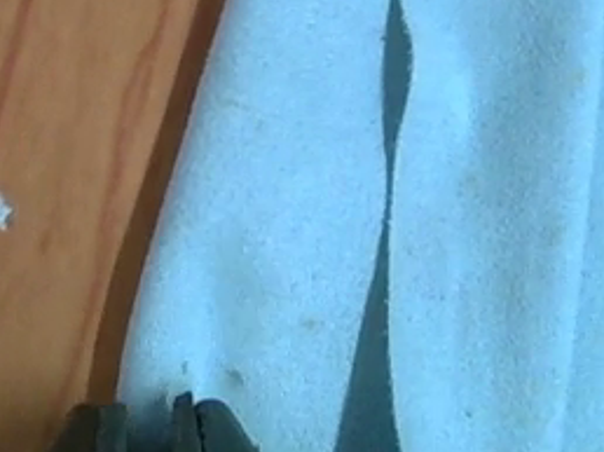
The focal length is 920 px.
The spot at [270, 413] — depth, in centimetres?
10.1 centimetres
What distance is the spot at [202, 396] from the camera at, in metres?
0.099 metres
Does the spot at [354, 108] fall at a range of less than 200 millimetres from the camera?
yep
